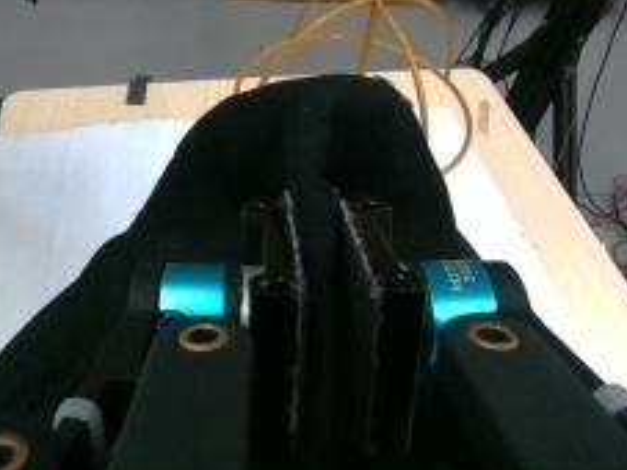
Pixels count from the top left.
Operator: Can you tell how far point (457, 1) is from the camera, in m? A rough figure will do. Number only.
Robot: 2.13
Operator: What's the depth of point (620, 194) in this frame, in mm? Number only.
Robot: 1668
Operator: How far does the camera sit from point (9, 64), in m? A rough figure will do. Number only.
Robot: 1.58
